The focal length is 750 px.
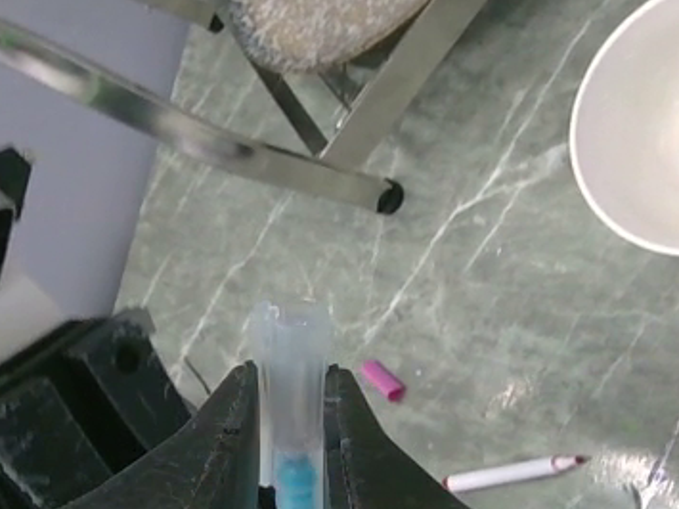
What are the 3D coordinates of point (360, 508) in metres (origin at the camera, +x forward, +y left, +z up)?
(0.079, -0.002, -0.027)

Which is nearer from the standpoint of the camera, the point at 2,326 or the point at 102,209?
the point at 2,326

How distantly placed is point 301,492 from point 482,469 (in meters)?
0.291

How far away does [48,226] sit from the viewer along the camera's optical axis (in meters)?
0.680

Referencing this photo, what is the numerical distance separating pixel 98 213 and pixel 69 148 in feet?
0.224

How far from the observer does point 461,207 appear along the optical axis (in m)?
0.454

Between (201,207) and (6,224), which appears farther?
(201,207)

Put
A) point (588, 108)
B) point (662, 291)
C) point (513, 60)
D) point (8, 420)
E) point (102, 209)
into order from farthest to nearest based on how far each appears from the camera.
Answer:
point (102, 209), point (513, 60), point (662, 291), point (588, 108), point (8, 420)

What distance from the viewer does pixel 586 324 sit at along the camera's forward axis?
1.284 feet

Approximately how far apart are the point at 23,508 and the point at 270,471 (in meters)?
0.065

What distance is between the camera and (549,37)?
429mm

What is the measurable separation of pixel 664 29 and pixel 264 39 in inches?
10.65

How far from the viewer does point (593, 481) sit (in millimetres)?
377

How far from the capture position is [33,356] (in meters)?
0.196

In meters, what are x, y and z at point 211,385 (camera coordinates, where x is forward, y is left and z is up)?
(0.597, 0.103, -0.105)

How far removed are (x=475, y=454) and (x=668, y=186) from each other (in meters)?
0.179

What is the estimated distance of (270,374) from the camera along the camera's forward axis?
145 millimetres

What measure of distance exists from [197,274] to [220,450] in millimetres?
540

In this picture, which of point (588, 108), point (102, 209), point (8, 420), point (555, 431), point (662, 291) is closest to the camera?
point (8, 420)

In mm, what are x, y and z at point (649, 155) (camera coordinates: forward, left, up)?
(352, -143, 45)

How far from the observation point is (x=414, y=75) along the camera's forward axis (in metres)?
0.418

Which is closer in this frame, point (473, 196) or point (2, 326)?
point (2, 326)

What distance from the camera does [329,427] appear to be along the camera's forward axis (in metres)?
0.109
